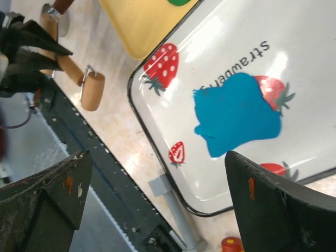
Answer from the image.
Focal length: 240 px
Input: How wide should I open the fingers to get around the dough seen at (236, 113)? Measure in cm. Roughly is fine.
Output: 10 cm
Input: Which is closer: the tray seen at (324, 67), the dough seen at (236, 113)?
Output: the tray
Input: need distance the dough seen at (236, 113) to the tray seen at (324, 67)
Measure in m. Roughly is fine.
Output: 0.11 m
